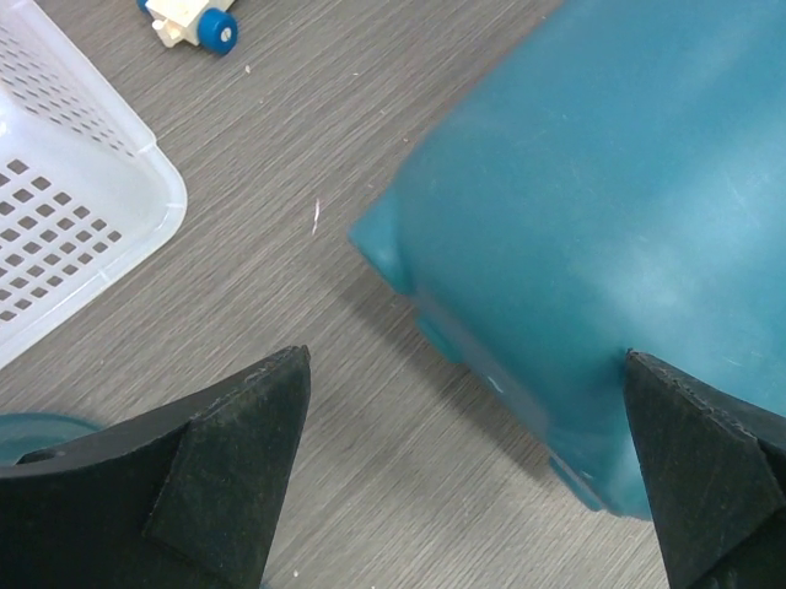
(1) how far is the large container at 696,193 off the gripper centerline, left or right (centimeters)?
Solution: right by 6.7 centimeters
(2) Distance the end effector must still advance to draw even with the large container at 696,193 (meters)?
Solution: 0.039 meters
